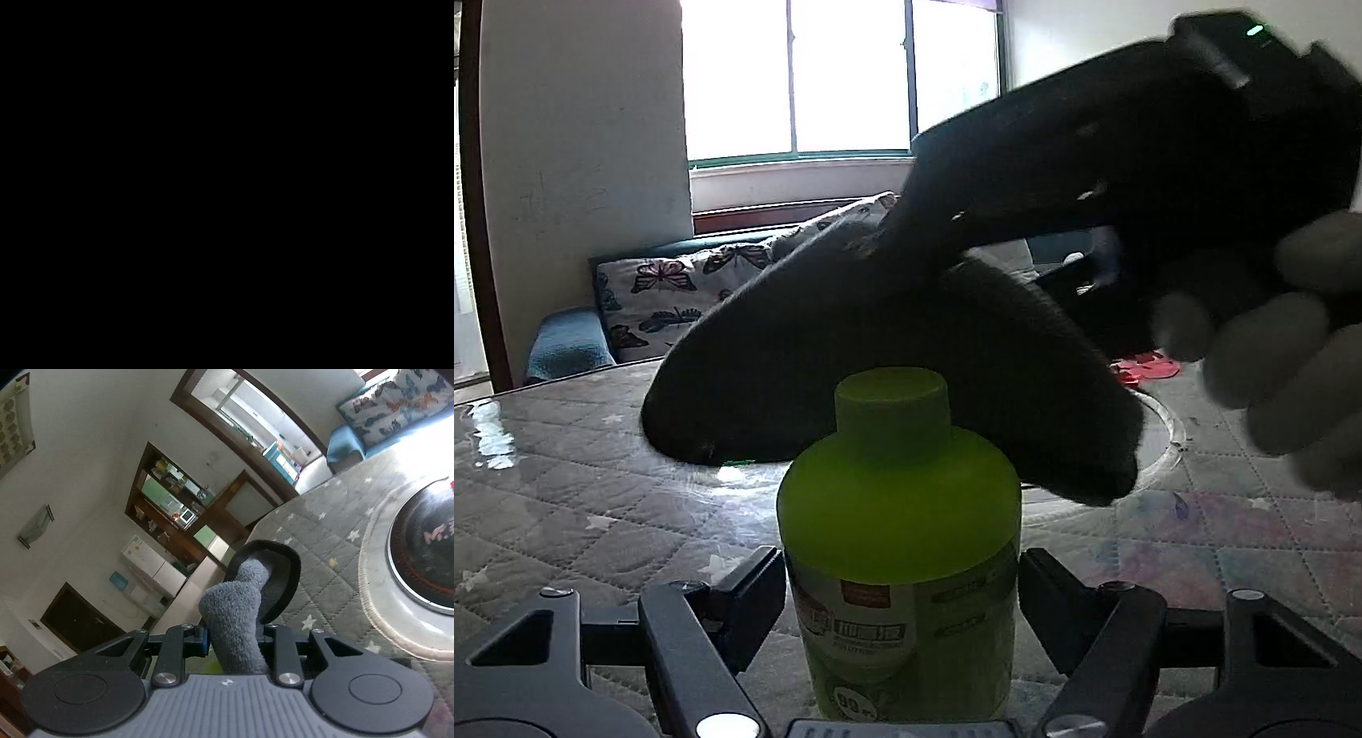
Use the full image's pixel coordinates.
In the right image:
<question>How far is point (920,445) from me, looking through this camera?</question>
<answer>117 millimetres</answer>
<question>Can you tell if point (509,274) is more than 4000 millimetres away from the camera? True or false?</question>
<answer>false</answer>
<question>For this image, is the green bottle seen at (898,539) less than 200 millimetres away from the camera? True or false?</question>
<answer>true</answer>
